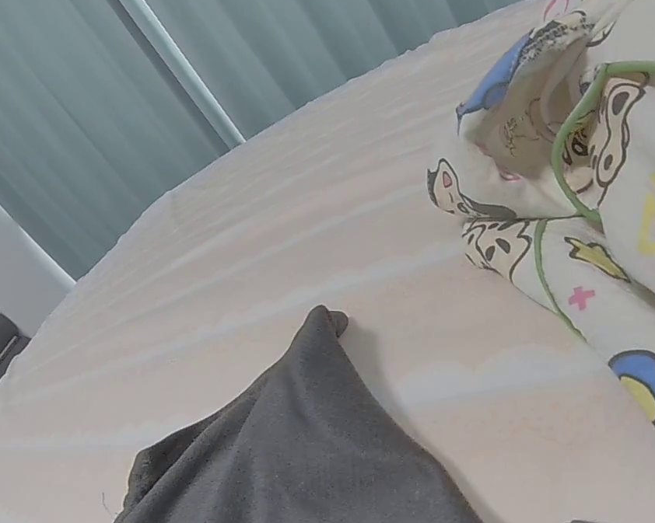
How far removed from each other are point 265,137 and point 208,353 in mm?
803

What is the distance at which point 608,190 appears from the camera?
3.69 inches

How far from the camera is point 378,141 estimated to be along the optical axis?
384mm

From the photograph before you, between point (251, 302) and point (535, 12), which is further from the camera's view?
point (535, 12)

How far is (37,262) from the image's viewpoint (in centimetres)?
212.9

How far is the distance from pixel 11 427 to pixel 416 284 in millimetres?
574

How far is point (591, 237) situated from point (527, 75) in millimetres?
56

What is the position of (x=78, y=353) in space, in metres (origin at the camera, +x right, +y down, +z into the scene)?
(-0.314, 0.103, 0.457)

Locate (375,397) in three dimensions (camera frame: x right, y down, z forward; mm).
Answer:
(16, 47, 135)

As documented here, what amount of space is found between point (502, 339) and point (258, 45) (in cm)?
143.1

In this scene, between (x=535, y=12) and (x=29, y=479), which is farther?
(x=535, y=12)

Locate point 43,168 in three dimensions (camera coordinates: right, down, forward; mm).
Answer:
(-1405, -505, 1807)

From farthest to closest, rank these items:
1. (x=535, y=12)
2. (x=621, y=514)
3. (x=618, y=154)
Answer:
(x=535, y=12), (x=618, y=154), (x=621, y=514)

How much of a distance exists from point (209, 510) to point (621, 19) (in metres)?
0.195

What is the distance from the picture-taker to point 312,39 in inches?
49.46

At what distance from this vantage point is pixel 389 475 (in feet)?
0.306

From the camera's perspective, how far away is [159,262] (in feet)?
1.767

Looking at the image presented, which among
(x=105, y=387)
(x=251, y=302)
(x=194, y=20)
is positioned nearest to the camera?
(x=251, y=302)

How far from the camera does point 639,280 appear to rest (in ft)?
0.262

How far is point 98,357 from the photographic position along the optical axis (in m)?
0.386

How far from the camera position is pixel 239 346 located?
0.221 meters

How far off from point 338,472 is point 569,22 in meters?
0.158

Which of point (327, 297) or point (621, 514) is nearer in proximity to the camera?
point (621, 514)
